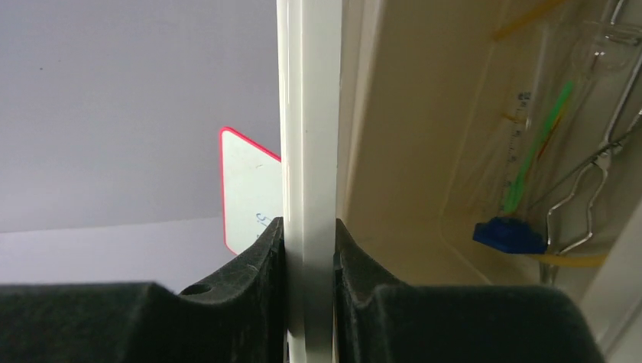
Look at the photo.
Could you estimate how much farther the surface at (x=227, y=131) is from the camera than the surface at (x=458, y=280)? Round it. Answer in a sentence.
Answer: The depth of the surface at (x=227, y=131) exceeds that of the surface at (x=458, y=280) by 26 cm.
I'd like to know which is nearer the camera: the surface at (x=29, y=201) or the surface at (x=463, y=102). Answer in a sentence.
Answer: Between the surface at (x=29, y=201) and the surface at (x=463, y=102), the one that comes first in depth is the surface at (x=463, y=102).
Which of the two, the surface at (x=494, y=59) or the surface at (x=193, y=153), is further from the camera? Answer in a sentence.
Answer: Between the surface at (x=494, y=59) and the surface at (x=193, y=153), the object deeper in the scene is the surface at (x=193, y=153).
What is the depth value of the surface at (x=619, y=96)? Round it. Answer in a sentence.
Answer: The distance between the lens and the surface at (x=619, y=96) is 22 cm.
What distance separates the surface at (x=619, y=96) from the surface at (x=227, y=131)? Round it. Answer in a sentence.
Answer: The 3D distance between the surface at (x=619, y=96) and the surface at (x=227, y=131) comes to 48 cm.
